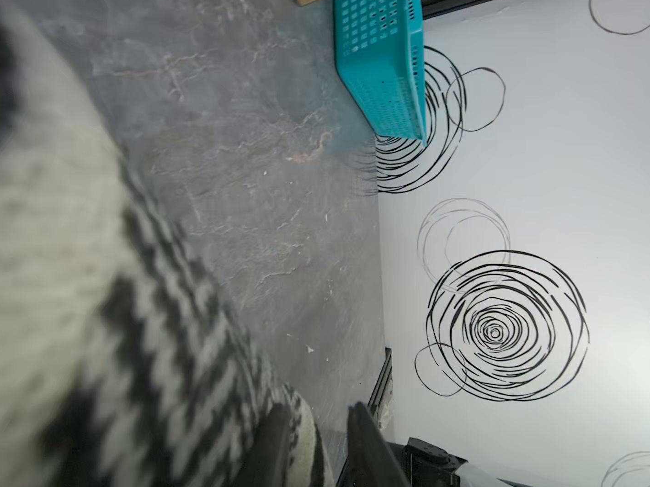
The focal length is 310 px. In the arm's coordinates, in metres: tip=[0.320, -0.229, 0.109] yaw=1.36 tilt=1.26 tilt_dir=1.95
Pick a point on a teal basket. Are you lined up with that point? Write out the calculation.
Teal basket: at (379, 59)
Going straight down, the gripper lands at: (103, 375)
Offset right in the image ~ 0.278 m
Offset up in the image ~ 0.291 m
Image right, in the arm's axes = (cos(yaw), sin(yaw)) = (cos(1.36), sin(1.36)) = (0.209, 0.978)
Image up, in the arm's axes = (-sin(yaw), cos(yaw)) = (-0.978, 0.209)
Move = offset right * image right + offset up * image up = 0.278 * (0.209, 0.978) + 0.291 * (-0.978, 0.209) = (-0.226, 0.333) m
New position = tip + move = (0.320, -0.229) + (-0.226, 0.333) = (0.094, 0.104) m
Length of the move = sqrt((-0.226)**2 + 0.333**2) = 0.402 m
Lined up (within 0.02 m)? 0.402 >= 0.02, so no
